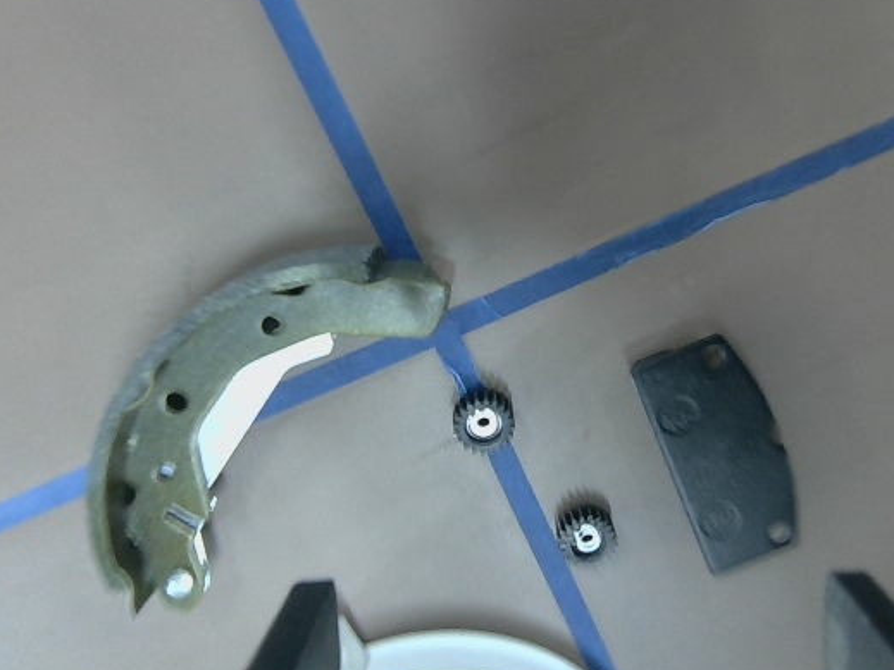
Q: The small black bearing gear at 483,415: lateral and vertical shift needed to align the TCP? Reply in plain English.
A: 2.3 centimeters to the left and 0.4 centimeters up should do it.
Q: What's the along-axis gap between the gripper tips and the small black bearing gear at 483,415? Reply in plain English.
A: 13.0 centimeters in the pointing direction.
